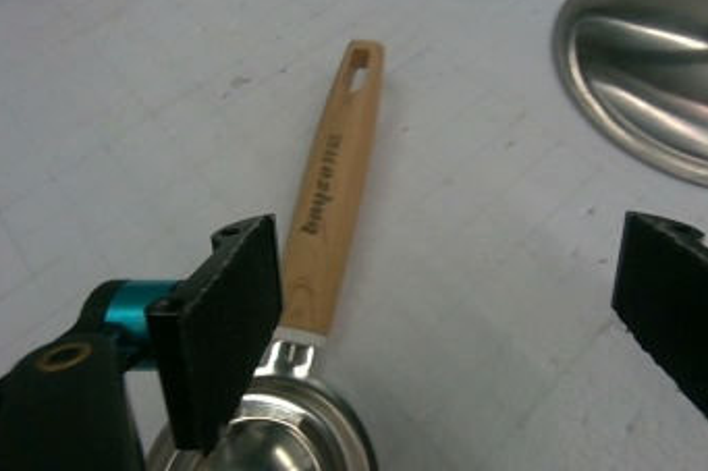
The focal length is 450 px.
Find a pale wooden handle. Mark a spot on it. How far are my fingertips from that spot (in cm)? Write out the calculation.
Where the fingertips would meet: pixel (435, 248), depth ~ 11.2 cm
Pale wooden handle: pixel (331, 187), depth ~ 15.8 cm
Forward = object depth - fingertip depth = 15.8 - 11.2 = 4.6 cm
Right of the fingertips ~ -3.3 cm
Down from the fingertips ~ -1.8 cm
Distance = sqrt(forward**2 + right**2 + down**2) = sqrt(4.6**2 + (-3.3)**2 + (-1.8)**2) = 5.9 cm
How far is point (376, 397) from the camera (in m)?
0.146
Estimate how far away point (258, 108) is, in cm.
20.4
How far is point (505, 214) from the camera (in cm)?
17.5
